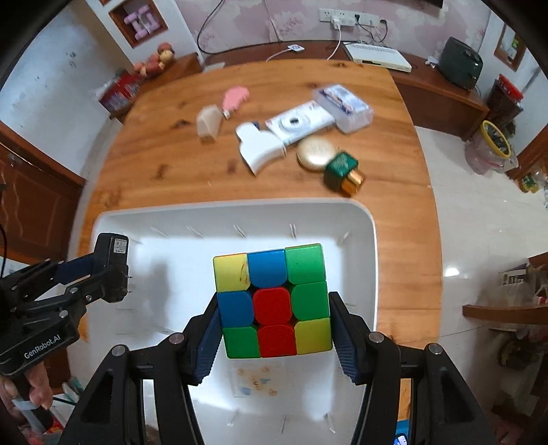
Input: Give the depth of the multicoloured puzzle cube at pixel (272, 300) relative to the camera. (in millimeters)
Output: The multicoloured puzzle cube at pixel (272, 300) lies at roughly 96 millimetres from the camera.
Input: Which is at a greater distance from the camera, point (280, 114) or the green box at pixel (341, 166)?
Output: Between point (280, 114) and the green box at pixel (341, 166), the object deeper in the scene is point (280, 114).
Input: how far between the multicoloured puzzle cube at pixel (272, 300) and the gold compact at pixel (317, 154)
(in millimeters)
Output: The distance of the multicoloured puzzle cube at pixel (272, 300) from the gold compact at pixel (317, 154) is about 206 millimetres.
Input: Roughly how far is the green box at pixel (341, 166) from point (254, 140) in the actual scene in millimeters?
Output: A straight line from the green box at pixel (341, 166) to point (254, 140) would be 120 millimetres long.
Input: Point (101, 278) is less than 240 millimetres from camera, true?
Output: yes
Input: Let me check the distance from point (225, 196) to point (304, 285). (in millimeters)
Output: Measured in 3D, the distance from point (225, 196) to point (304, 285) is 203 millimetres.
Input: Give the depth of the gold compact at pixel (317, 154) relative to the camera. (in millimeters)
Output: From the viewpoint of this photo, the gold compact at pixel (317, 154) is 242 millimetres away.
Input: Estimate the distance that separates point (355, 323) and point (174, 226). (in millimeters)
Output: From point (355, 323) to point (174, 226) it is 221 millimetres.
